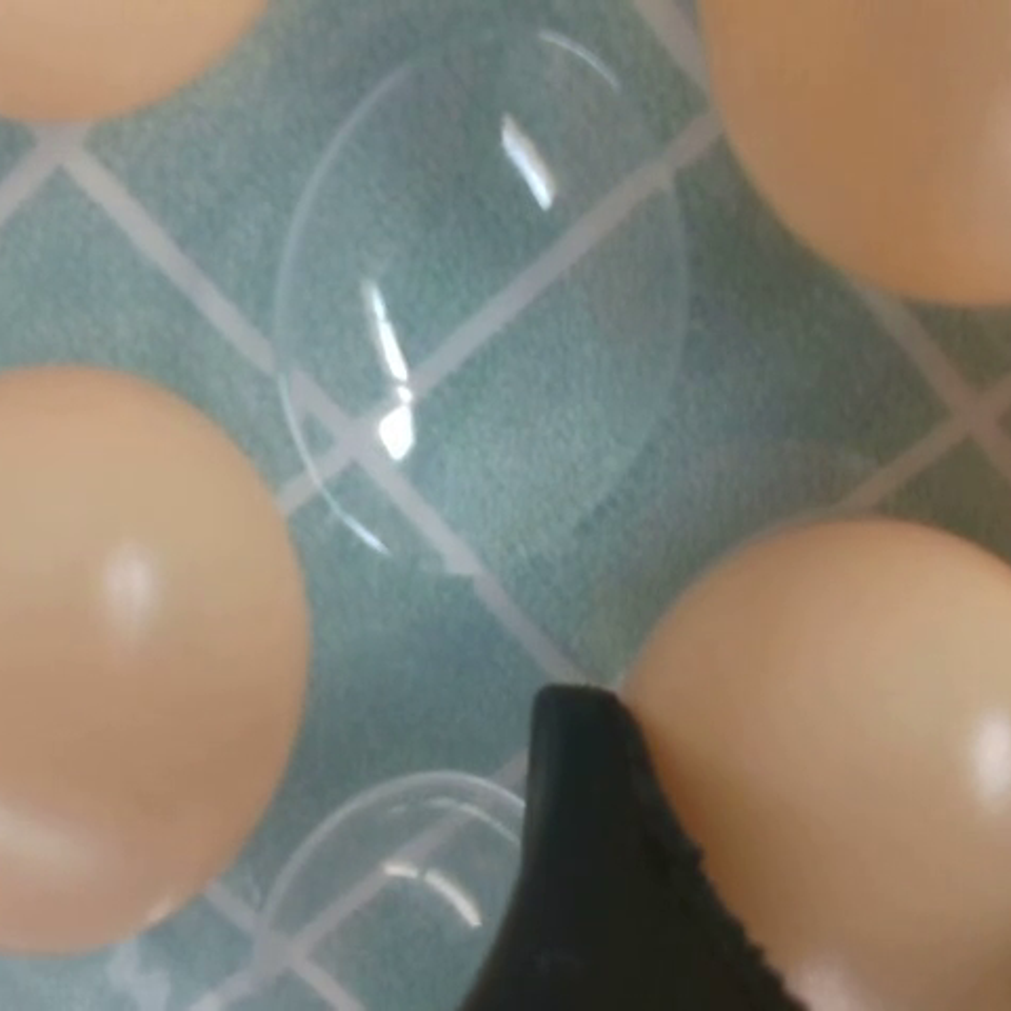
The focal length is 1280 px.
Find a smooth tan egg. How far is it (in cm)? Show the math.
Location: (47, 647)
Edge pixels: (46, 369), (46, 950)
Size in the image = 950 - 369 = 581 px
Actual size ≈ 4.7 cm
Depth = focal length × actual size / size in the image = 1280 × 4.7 / 581 = 10.4 cm
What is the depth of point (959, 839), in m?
0.101
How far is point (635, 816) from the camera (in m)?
0.088
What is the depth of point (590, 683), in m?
0.141
